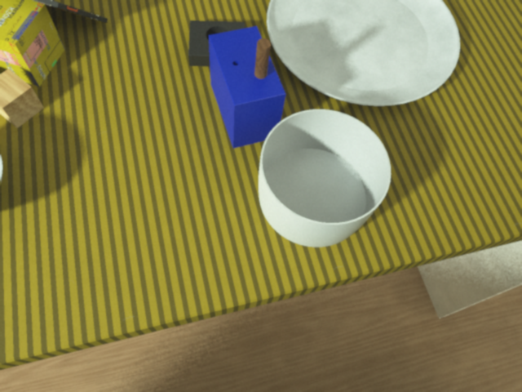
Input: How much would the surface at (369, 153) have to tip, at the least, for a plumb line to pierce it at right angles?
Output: 89°
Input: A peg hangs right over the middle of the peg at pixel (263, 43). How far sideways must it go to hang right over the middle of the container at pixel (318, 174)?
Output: 107 millimeters
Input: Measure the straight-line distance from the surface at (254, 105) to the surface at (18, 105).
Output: 241 millimeters
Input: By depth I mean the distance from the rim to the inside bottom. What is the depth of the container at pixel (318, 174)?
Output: 64 millimeters
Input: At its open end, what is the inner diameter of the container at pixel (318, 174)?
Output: 114 millimeters
